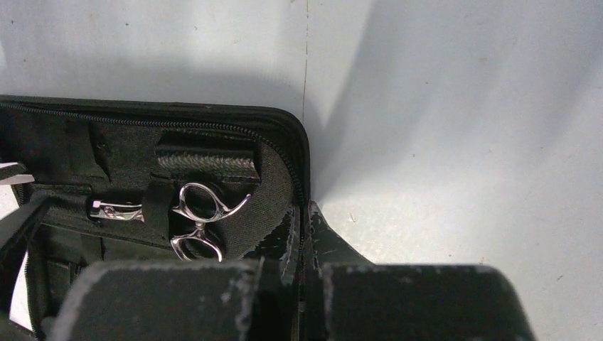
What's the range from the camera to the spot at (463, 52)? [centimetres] about 11.1 cm
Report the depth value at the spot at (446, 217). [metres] about 0.137 m
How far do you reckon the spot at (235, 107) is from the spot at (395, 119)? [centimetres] about 7.3 cm
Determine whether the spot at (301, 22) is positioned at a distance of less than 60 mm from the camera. no
